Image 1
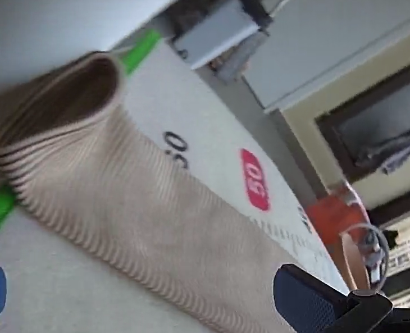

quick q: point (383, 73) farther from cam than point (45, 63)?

yep

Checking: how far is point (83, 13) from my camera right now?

approximately 6.5 in

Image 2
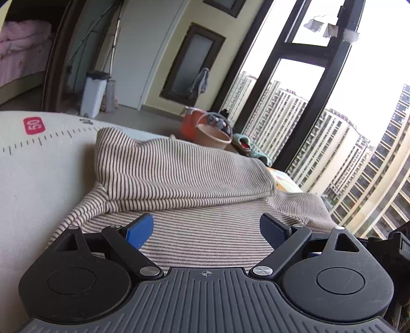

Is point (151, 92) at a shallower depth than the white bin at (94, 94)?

nope

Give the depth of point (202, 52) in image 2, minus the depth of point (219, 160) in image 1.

61.1 in

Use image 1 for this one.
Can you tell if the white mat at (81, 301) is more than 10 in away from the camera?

nope

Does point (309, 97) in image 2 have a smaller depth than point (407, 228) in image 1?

yep

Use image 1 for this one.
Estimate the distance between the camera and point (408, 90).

approximately 81.9 in

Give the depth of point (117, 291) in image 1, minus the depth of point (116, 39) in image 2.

-49.1 in

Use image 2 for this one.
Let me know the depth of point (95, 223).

approximately 5.2 in

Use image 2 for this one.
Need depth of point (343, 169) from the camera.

approximately 33.1 in

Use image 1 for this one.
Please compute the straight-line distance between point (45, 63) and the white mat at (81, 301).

approximately 4.3 in

